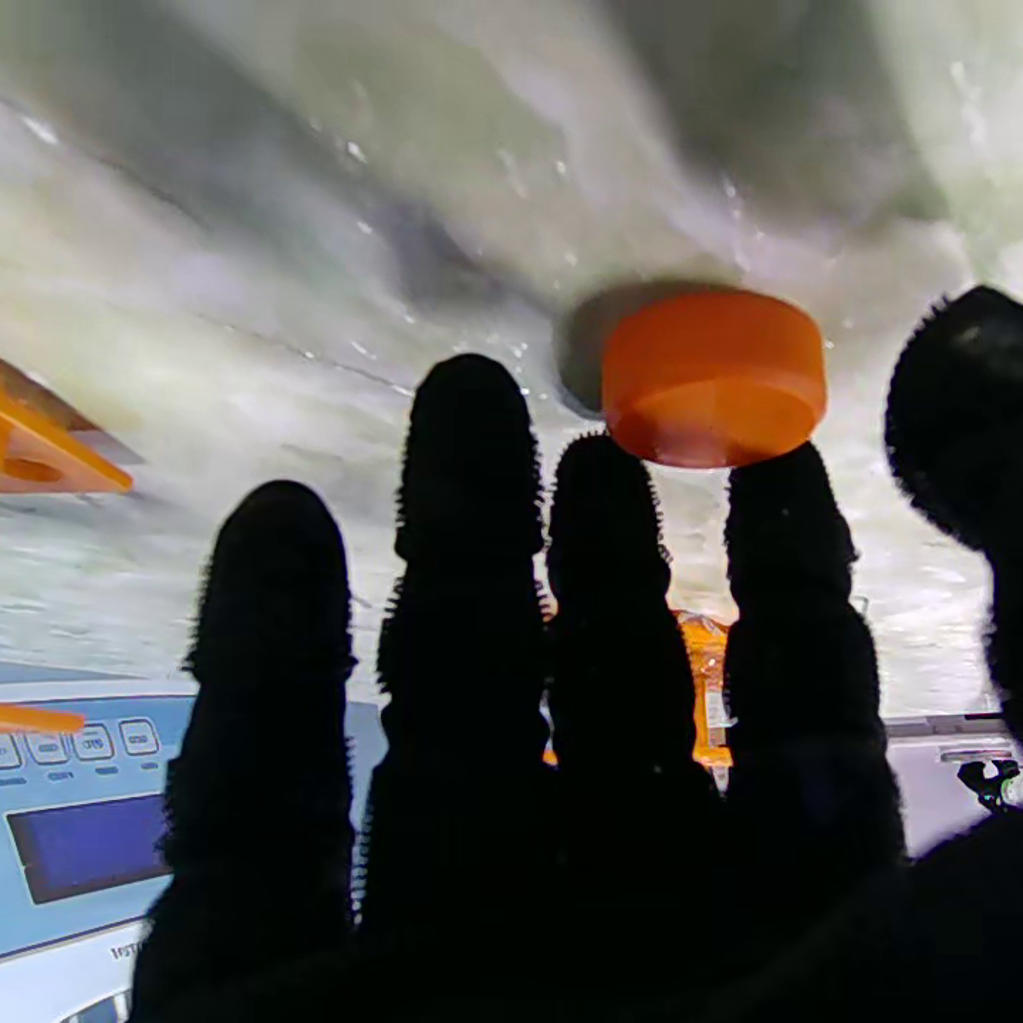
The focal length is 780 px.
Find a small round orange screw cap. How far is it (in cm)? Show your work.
Location: (715, 360)
Edge pixels: (601, 385), (822, 373)
Size in the image = sqrt((822 - 601)^2 + (385 - 373)^2) = 221 px
Physical size ≈ 3.2 cm
Depth = focal length * physical size / size in the image = 780 * 3.2 / 221 = 11.3 cm
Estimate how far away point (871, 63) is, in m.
0.073
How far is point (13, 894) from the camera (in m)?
0.508
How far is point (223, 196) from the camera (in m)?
0.089
